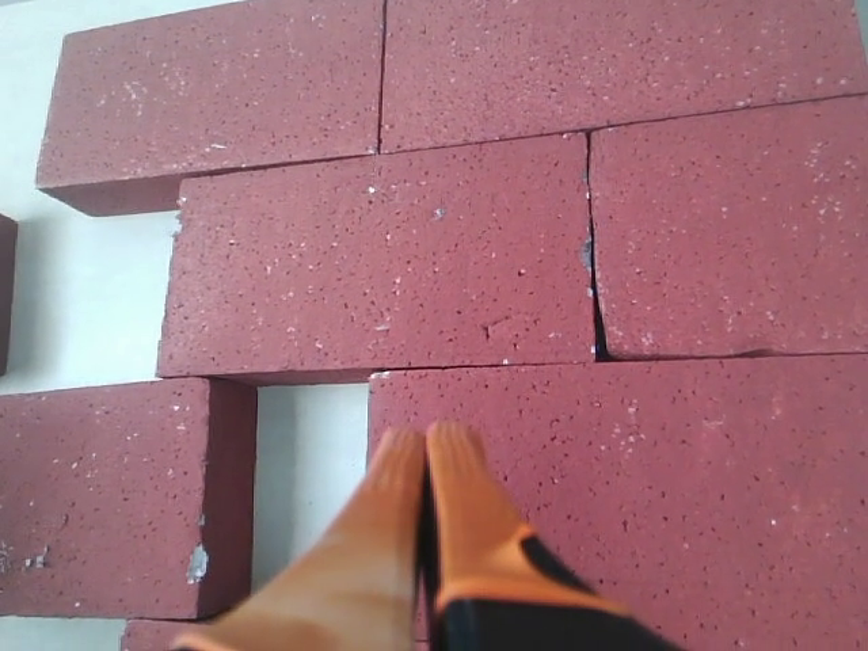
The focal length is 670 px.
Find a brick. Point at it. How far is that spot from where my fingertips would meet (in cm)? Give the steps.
Where the fingertips would meet: at (429, 474), depth ≈ 12.0 cm
Brick: at (128, 478), depth ≈ 35.9 cm
Forward = object depth - fingertip depth = 35.9 - 12.0 = 23.9 cm
Right of the fingertips ≈ -16.2 cm
Down from the fingertips ≈ 6.5 cm
Distance = √(forward² + right² + down²) = √(23.9² + (-16.2)² + 6.5²) = 29.6 cm
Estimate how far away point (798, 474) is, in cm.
27.2
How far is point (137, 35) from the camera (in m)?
0.447
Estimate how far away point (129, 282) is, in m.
0.449
